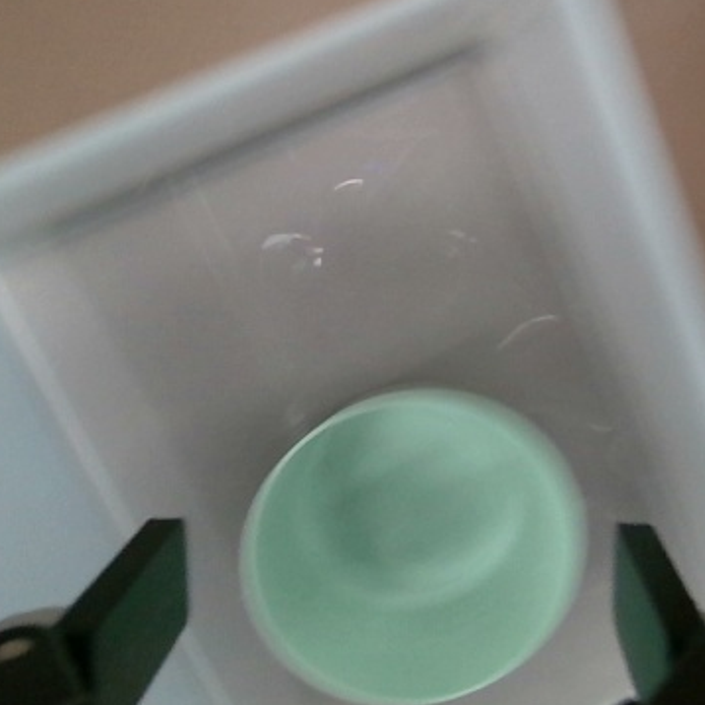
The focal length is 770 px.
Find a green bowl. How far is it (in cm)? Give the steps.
Position in the image: (412, 552)
Edge pixels: (304, 440), (524, 660)
Size in pixels = √((524 - 304)² + (660 - 440)²) = 311 px
True size ≈ 12.0 cm
Distance from the camera = focal length × true size / size in pixels = 770 × 12.0 / 311 = 29.7 cm
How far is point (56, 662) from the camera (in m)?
0.102
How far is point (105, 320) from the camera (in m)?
0.301
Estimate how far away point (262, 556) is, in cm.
29.0
